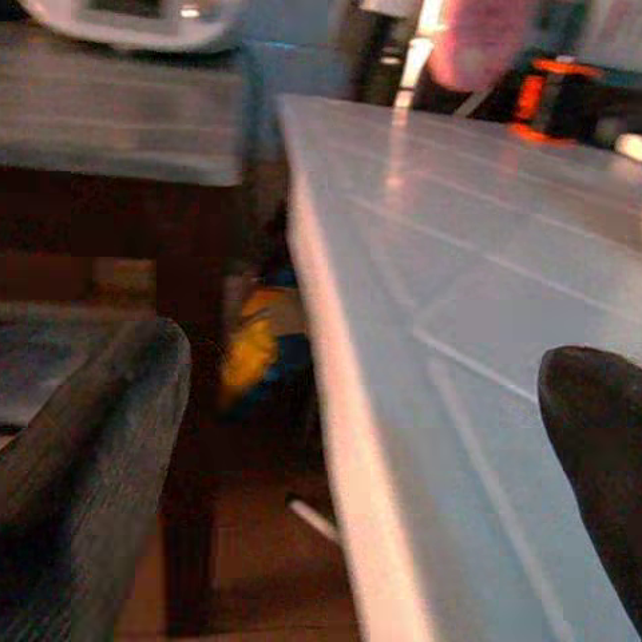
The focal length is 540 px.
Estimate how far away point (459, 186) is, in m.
0.423
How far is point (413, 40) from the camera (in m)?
0.669
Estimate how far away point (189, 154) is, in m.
0.381
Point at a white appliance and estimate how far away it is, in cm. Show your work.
Location: (154, 26)
Endpoints: (50, 26), (236, 26)
Size in the image = 236 − 50 = 186 px
True size ≈ 21.9 cm
Depth = focal length × true size ÷ size in the image = 540 × 21.9 ÷ 186 = 63.6 cm
